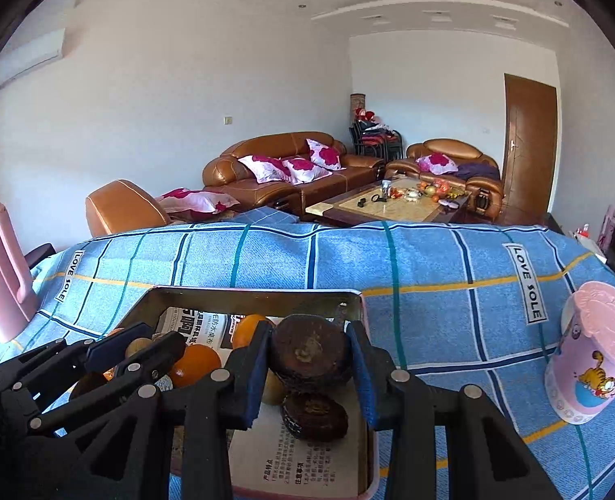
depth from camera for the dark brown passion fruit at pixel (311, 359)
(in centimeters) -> 9.6 cm
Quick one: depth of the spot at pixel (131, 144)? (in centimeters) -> 165.6 cm
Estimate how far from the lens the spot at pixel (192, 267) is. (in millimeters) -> 254 mm
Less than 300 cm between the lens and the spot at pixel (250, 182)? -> yes
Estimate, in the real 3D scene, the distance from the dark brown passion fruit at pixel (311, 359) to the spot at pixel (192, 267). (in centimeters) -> 20.5 cm
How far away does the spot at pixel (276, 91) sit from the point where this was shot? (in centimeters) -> 264.9 cm
